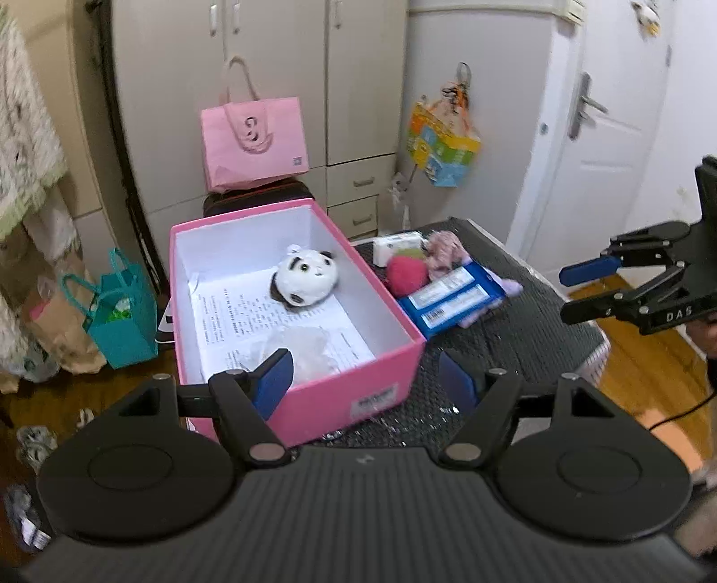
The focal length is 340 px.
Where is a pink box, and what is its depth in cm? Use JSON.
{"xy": [247, 241], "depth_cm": 45.8}
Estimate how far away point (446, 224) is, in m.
0.649
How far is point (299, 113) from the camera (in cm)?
96.7
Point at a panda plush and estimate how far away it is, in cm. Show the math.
Pixel: (307, 276)
Edges: (272, 277), (337, 280)
Span in pixels = sqrt((337 - 272)^2 + (280 - 277)^2) = 65 px
Actual span: about 8.3 cm
Distance = focal length * actual span / span in pixels = 340 * 8.3 / 65 = 43.4 cm
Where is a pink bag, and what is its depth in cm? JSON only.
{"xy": [255, 144], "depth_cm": 93.1}
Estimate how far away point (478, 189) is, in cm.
106.2
